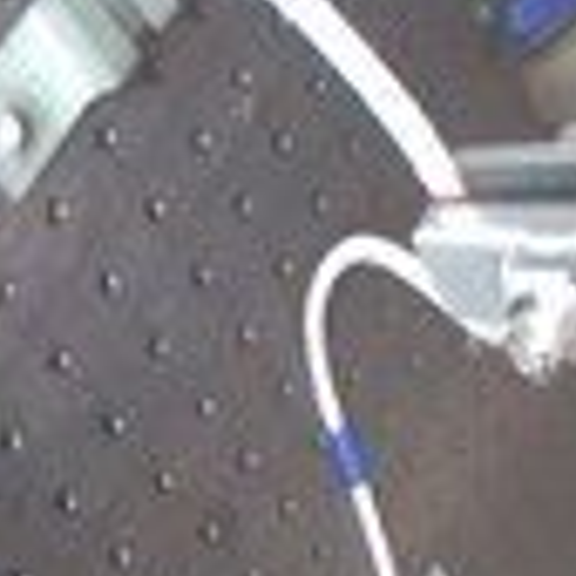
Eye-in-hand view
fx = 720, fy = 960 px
depth reading for point (565, 30): 0.876m
depth reading for point (294, 138): 0.275m
depth reading for point (159, 172): 0.241m
depth reading for point (552, 50): 0.917m
depth reading for point (91, 227): 0.227m
